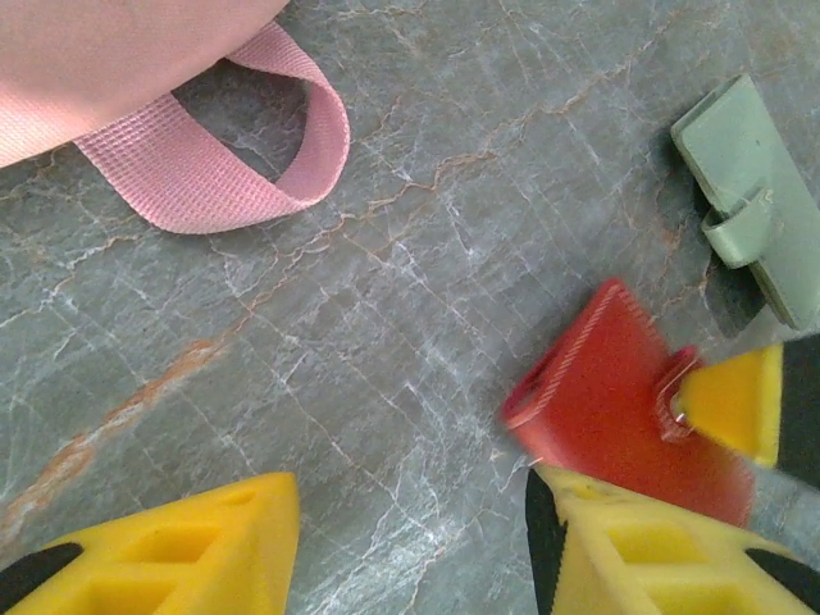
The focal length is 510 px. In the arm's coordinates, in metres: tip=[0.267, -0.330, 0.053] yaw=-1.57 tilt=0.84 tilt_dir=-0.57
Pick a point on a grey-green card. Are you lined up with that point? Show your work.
Grey-green card: at (750, 192)
Spot straight below the gripper: (331, 477)
Gap right in the image ≈ 0.190 m
Gap up in the image ≈ 0.113 m
Image right, in the arm's axes = (cos(yaw), sin(yaw)) = (cos(-1.57), sin(-1.57)) = (0.001, -1.000)
Image up, in the arm's axes = (-sin(yaw), cos(yaw)) = (1.000, 0.001)
Move = gap right × image right + gap up × image up = 0.190 × (0.001, -1.000) + 0.113 × (1.000, 0.001) = (0.113, -0.190) m
Goal = tip + move = (0.267, -0.330) + (0.113, -0.190) = (0.380, -0.520) m
Distance to move = √(0.113² + (-0.190)²) = 0.221 m
Lined up (within 0.02 m)? 0.221 ≥ 0.02, so no
